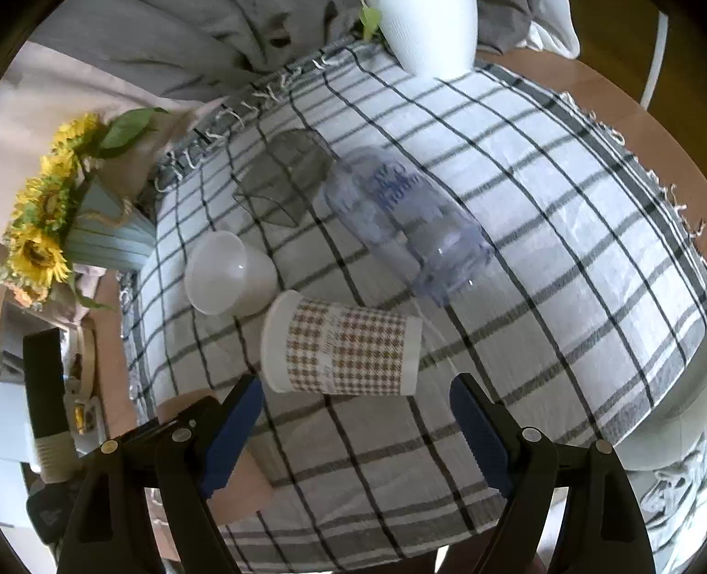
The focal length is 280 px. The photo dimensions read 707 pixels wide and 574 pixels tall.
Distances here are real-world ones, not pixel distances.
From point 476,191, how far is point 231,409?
237 mm

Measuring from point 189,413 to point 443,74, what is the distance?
446mm

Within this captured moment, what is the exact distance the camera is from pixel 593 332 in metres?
0.150

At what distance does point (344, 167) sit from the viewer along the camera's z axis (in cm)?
18.8

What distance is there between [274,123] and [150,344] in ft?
1.175

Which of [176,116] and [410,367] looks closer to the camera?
[410,367]

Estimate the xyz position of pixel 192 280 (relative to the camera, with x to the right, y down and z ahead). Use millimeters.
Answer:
(-134, -7, 207)

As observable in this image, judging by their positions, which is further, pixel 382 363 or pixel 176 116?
pixel 176 116

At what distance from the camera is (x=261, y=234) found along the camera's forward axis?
11.17 inches

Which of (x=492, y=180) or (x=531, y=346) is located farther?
(x=492, y=180)

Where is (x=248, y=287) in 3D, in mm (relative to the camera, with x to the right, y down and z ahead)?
(-79, 0, 202)

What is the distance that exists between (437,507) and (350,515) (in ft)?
0.225

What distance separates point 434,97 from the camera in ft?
0.896

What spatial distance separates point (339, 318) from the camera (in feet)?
0.536

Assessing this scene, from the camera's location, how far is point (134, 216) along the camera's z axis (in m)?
0.332

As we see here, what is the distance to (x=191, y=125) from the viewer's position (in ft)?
1.229

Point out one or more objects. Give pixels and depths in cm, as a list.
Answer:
- houndstooth cup (347,353): 15.3 cm

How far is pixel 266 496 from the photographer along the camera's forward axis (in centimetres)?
17.6
